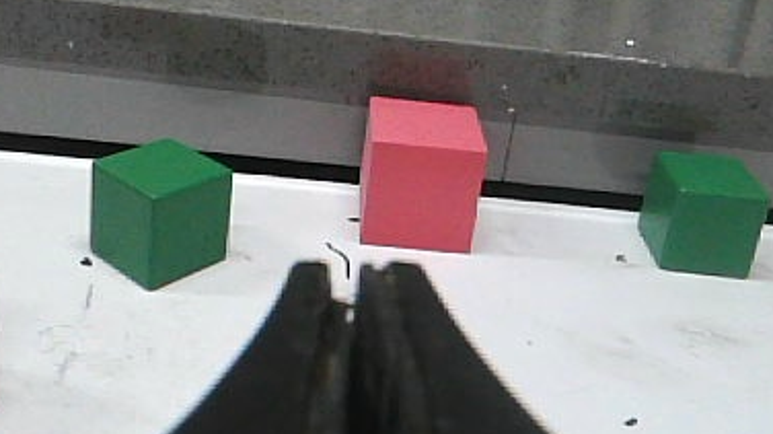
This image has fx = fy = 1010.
(1) After a 180-degree roll of the camera about its lens axis, is the pink cube located at (422, 175) pictured to the right or left of the green cube located at (704, 214)?
Solution: right
(2) If the arm is centered on the green cube located at (704, 214) and needs to be centered on the pink cube located at (422, 175), does it move right or left in the camera view?
Solution: left
